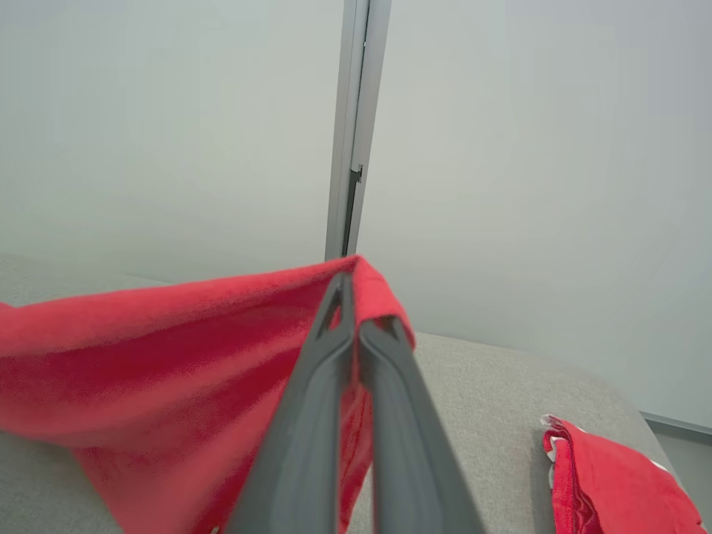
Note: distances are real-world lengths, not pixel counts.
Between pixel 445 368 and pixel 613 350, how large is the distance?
1.688 feet

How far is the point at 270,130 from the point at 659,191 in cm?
65.7

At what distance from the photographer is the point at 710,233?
1.898 ft

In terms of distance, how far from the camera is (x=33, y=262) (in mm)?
565

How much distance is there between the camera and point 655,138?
1.729 ft

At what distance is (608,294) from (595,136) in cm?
30.9

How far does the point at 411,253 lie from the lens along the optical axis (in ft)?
2.35

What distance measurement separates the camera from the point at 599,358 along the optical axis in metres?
0.76

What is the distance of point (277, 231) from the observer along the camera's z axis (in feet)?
2.46

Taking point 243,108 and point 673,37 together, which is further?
point 243,108

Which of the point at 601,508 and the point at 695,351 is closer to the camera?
the point at 601,508

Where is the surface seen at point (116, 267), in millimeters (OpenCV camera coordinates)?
(-591, 0, 893)

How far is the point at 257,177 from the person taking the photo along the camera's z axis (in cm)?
69.4

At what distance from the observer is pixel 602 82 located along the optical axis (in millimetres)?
506

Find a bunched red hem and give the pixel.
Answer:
(370, 275)

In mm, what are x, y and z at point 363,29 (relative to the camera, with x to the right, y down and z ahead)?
(11, -359, 538)

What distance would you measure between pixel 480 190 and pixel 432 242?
0.429 ft

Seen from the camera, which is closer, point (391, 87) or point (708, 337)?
point (391, 87)
